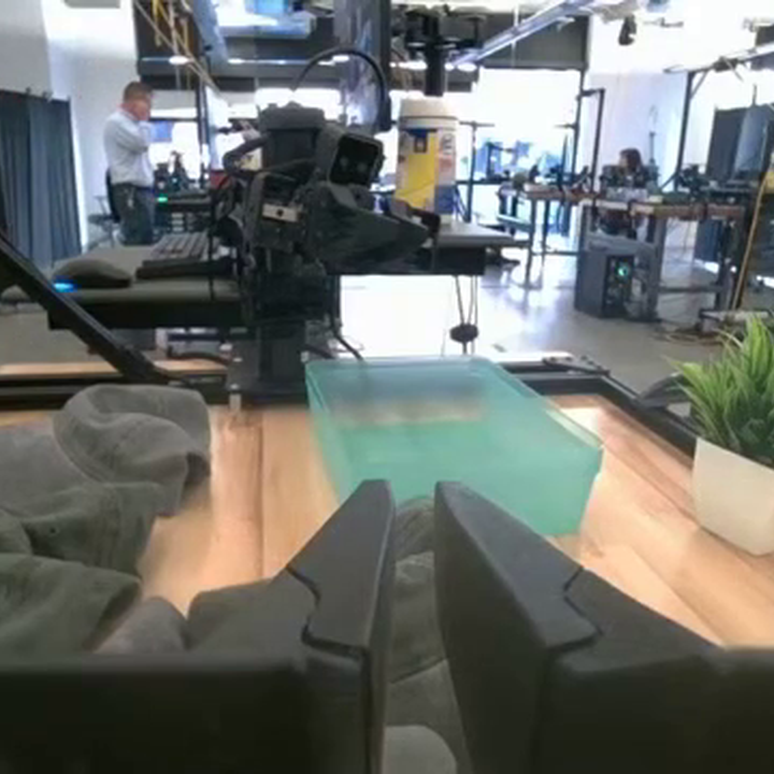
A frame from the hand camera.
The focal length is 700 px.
Input: Which side of centre would the hat at <125, 437> appear on in a copy of this photo wrongly mirrored left-to-right twice, left or right? Format: JSON
Output: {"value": "left"}
Input: Turning the picture 90 degrees clockwise into portrait, which half would hold the white pot at <760, 504>, the top or bottom? Format: JSON
Output: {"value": "bottom"}
Input: Gripper's leading side when heading for the hat at <125, 437>, camera view: left or right? Format: JSON
Output: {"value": "left"}
